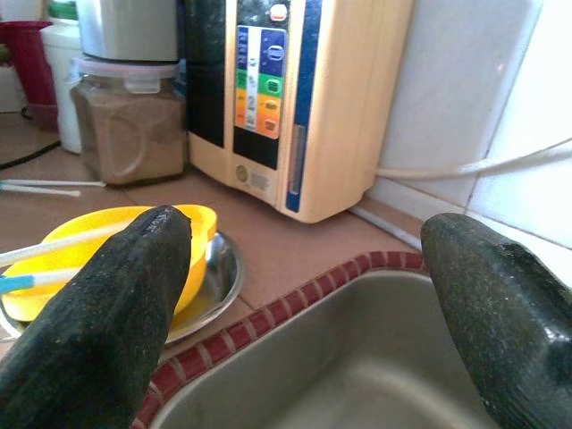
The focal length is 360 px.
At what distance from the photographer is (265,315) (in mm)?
284

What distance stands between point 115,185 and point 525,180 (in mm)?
461

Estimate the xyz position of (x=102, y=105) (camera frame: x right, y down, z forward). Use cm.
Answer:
(-20.3, -11.4, 39.7)

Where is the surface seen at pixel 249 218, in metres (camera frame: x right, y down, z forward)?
(-0.040, 0.012, 0.412)

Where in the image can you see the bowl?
[98, 245]

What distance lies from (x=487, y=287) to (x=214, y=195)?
40.8 cm

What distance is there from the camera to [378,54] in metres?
0.342

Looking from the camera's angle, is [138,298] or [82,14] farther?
[82,14]

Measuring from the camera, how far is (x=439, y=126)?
0.410 m

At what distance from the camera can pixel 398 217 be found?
0.450 meters

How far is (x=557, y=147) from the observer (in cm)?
33.3

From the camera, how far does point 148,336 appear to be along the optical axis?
2.77 inches

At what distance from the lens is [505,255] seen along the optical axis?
2.77 inches

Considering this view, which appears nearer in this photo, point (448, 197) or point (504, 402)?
point (504, 402)

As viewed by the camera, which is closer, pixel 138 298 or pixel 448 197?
pixel 138 298

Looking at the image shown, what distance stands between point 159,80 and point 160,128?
5.5 centimetres

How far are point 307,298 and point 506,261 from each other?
0.829 feet

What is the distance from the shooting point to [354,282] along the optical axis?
0.352 meters
